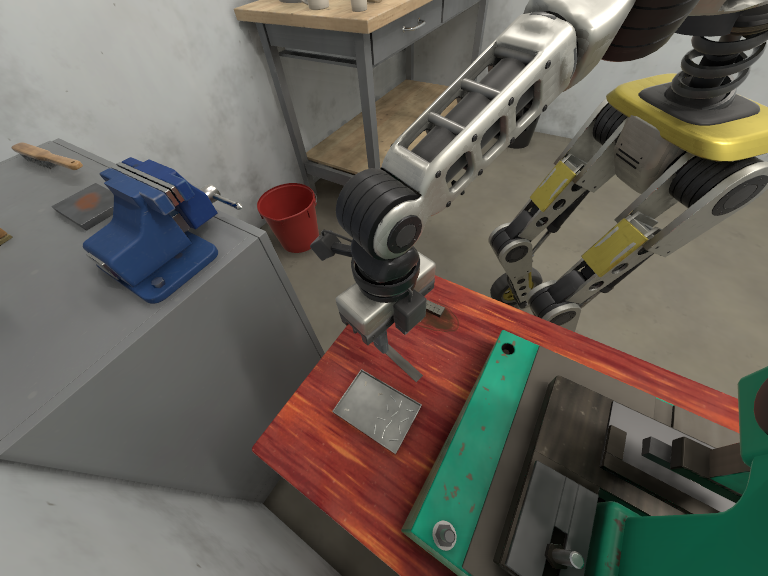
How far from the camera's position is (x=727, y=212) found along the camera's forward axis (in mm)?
575

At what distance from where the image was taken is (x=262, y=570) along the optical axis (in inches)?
21.77

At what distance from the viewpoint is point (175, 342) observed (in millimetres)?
481

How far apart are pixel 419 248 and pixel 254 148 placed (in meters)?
0.976

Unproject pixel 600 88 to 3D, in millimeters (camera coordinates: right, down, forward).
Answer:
(1328, -1224, 1902)

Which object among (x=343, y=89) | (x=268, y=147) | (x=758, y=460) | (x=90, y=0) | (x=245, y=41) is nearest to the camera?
(x=758, y=460)

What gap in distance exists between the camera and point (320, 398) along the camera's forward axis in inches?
17.39

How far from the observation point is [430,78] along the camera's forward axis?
2.390 m

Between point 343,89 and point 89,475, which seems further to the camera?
point 343,89

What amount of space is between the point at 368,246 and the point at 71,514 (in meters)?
0.459

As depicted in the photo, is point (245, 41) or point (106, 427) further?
point (245, 41)

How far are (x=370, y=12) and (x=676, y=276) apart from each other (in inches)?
65.63

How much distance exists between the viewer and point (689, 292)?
4.417 feet

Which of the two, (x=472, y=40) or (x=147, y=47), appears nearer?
(x=147, y=47)

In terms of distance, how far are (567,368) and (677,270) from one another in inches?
60.03

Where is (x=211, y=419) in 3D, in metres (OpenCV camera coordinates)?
(-0.344, 0.263, 0.619)

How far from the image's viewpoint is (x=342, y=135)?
6.223 ft

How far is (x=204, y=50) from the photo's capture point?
1.213 metres

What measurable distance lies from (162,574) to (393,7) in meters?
1.529

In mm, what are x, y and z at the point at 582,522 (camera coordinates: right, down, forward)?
(177, 209, 277)

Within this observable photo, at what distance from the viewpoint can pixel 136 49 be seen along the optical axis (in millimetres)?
1044

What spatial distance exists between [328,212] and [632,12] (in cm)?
169.8

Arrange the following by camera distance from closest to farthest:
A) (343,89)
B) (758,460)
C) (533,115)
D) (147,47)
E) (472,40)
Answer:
(758,460) → (533,115) → (147,47) → (343,89) → (472,40)
